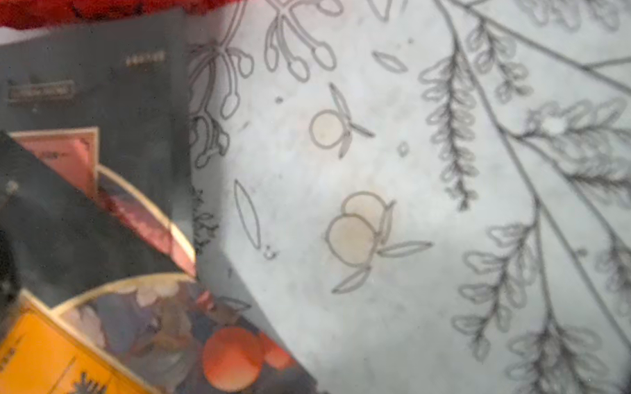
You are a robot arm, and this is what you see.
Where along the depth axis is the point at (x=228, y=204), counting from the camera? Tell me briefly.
99 mm from the camera.
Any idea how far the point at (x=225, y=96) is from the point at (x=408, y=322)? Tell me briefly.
~55 mm
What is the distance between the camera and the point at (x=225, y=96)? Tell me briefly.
Close to 98 mm.
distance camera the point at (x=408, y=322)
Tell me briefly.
91 mm from the camera.
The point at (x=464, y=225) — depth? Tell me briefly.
Somewhere near 89 mm.
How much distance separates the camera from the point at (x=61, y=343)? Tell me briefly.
I'd estimate 86 mm.
